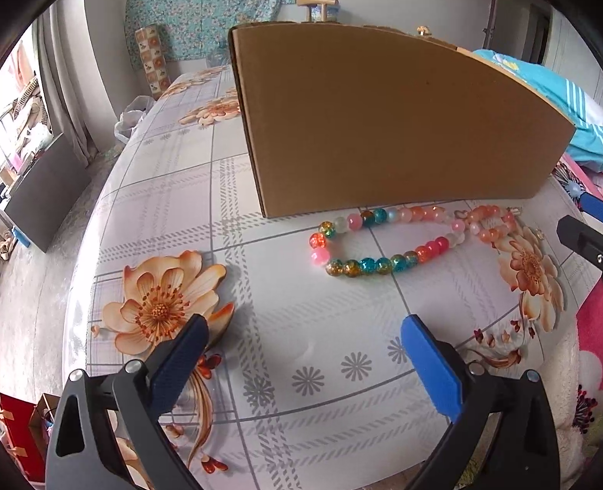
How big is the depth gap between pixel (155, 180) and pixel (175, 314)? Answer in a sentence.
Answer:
That's about 7.1 cm.
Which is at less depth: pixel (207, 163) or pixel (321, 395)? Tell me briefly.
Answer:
Pixel (321, 395), by the look of it.
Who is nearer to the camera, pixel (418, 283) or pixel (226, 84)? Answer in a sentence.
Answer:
Pixel (418, 283) is closer.
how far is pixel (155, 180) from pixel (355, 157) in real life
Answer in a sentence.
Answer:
I'd say 17.7 cm.
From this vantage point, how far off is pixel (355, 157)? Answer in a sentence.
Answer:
I'd say 11.8 cm.
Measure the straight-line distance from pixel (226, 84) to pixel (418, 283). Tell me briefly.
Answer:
44.1 cm
